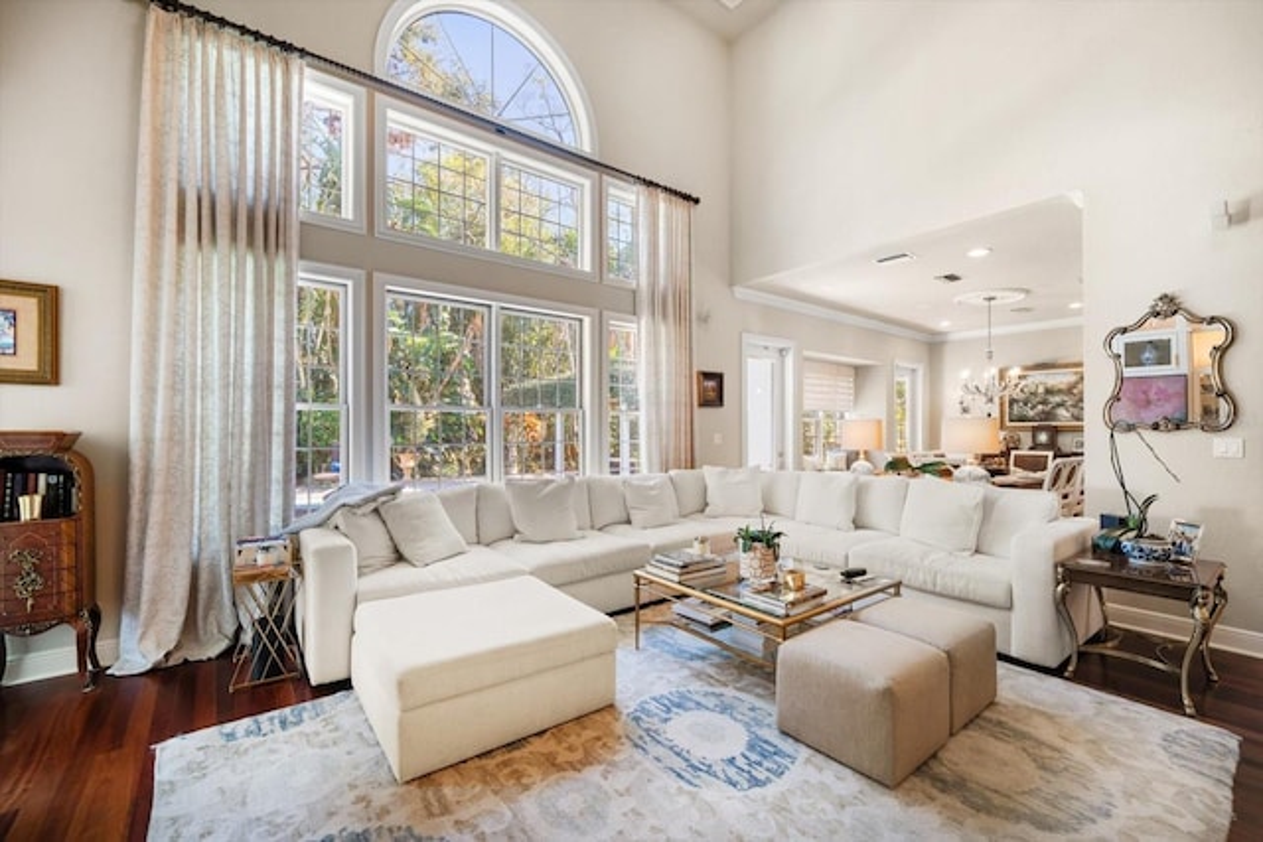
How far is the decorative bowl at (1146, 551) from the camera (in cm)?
278.7
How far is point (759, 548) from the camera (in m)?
2.811
